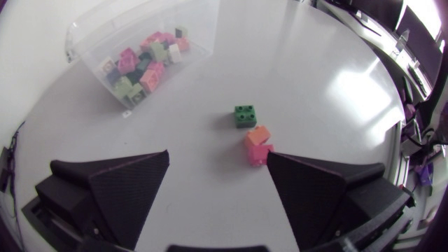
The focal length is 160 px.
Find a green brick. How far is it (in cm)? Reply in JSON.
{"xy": [245, 111], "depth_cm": 25.1}
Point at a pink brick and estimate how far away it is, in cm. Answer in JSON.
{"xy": [259, 150], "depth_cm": 20.7}
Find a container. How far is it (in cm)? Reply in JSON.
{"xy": [137, 39], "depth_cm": 18.2}
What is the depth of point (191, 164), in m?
0.227
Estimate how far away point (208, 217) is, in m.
0.188
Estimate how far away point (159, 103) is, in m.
0.283
